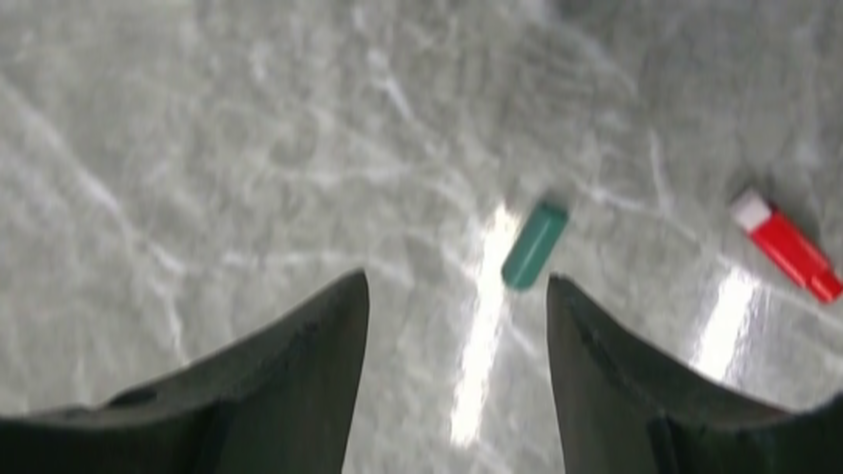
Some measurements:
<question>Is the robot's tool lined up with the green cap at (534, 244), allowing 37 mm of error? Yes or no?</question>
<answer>No.</answer>
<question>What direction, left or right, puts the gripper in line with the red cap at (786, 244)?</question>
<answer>Right.</answer>
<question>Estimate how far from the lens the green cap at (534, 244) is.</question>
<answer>Approximately 211 mm.</answer>
